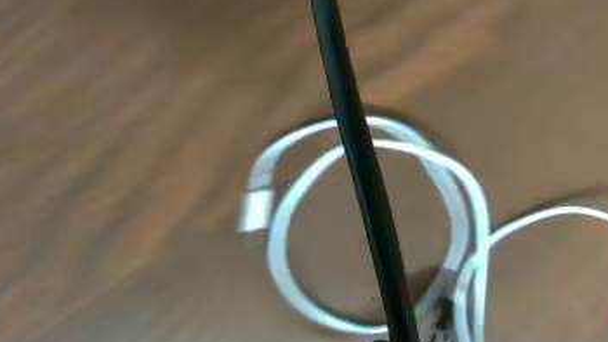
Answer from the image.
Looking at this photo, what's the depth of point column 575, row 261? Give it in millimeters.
about 263 mm
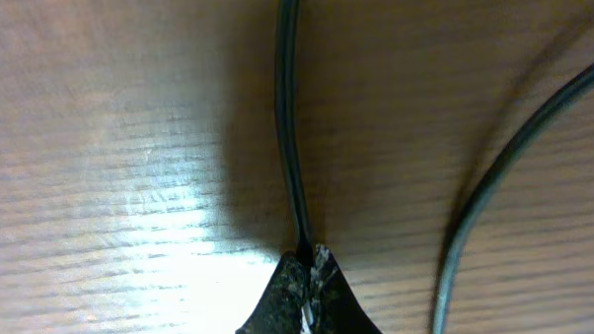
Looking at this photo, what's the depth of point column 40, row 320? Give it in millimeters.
about 107 mm
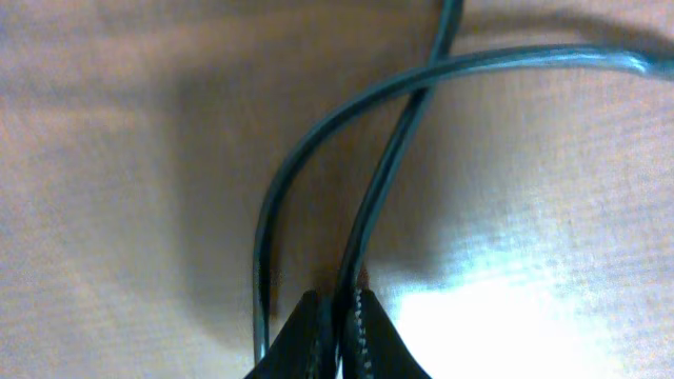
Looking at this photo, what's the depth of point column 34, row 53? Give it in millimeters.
about 87 mm
